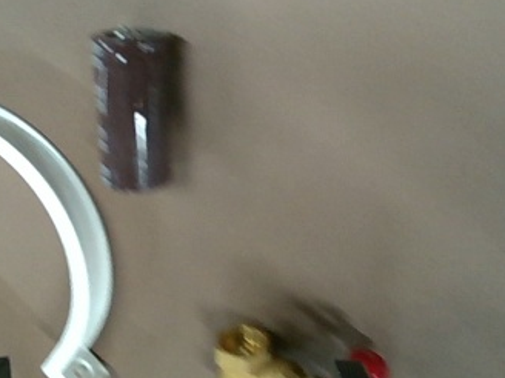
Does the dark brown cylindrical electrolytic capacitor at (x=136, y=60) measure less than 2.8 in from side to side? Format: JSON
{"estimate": true}

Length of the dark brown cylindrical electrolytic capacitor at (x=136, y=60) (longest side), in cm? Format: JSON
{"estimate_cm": 6.3}

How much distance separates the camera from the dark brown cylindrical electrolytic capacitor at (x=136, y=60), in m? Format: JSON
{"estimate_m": 0.226}

